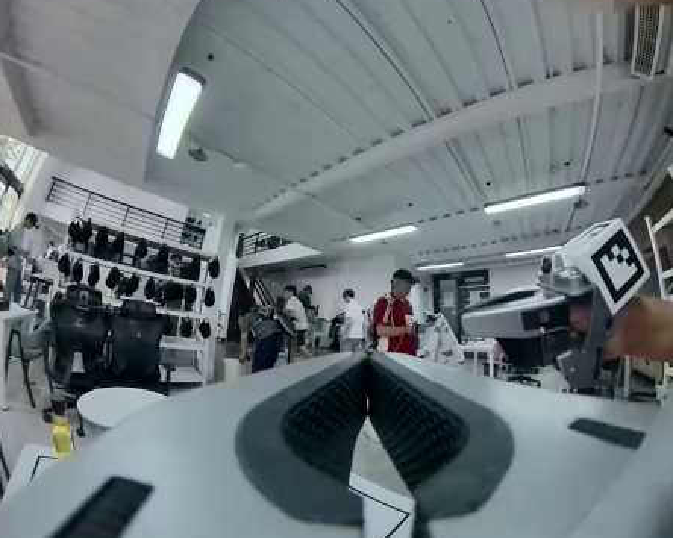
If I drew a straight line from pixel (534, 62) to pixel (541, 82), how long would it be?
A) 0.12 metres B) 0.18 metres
B) 0.18 metres
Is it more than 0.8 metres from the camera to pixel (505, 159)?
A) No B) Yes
B) Yes
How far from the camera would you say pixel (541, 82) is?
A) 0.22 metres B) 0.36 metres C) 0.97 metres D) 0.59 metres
C) 0.97 metres
